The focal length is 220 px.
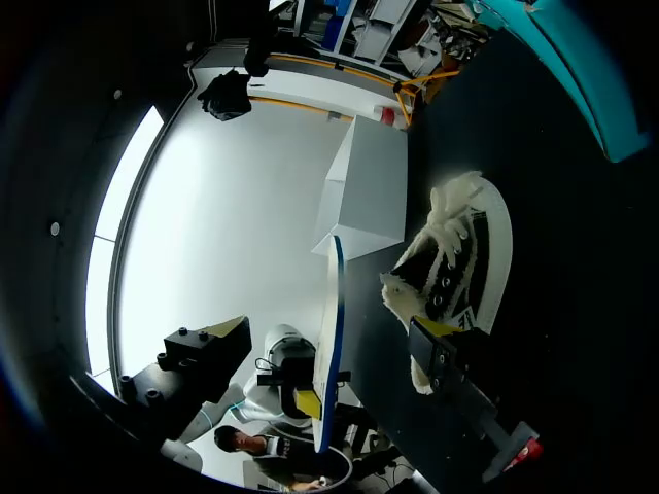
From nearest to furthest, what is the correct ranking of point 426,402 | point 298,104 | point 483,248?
point 483,248
point 426,402
point 298,104

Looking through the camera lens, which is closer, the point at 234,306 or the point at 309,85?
the point at 234,306

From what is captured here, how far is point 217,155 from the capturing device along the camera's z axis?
1.57 meters

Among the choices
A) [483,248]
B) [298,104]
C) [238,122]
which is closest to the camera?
[483,248]

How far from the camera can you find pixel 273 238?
62.28 inches

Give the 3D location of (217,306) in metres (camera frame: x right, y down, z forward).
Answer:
(-0.850, 0.458, 1.421)

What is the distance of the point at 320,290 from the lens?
160.0 centimetres

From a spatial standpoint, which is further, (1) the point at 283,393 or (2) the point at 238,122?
(2) the point at 238,122

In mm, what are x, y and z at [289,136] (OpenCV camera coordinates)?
(-364, -948, 1708)

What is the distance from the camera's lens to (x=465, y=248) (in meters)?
0.18

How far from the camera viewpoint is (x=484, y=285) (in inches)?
6.64

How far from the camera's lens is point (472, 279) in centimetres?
17.2

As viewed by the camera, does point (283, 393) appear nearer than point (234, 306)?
Yes

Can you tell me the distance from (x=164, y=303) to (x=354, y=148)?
5.840ft

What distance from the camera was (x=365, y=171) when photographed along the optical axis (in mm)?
426

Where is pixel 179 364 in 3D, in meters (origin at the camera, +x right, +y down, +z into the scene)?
(-0.061, 0.048, 0.061)

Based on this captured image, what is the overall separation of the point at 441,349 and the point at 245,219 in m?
1.65

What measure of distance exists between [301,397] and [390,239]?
12.92 inches

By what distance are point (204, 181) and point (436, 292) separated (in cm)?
185.2

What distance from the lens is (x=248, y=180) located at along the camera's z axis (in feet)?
5.23

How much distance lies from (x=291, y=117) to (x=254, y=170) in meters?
0.63

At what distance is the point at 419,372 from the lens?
0.21 m

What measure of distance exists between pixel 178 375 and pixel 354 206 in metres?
0.39
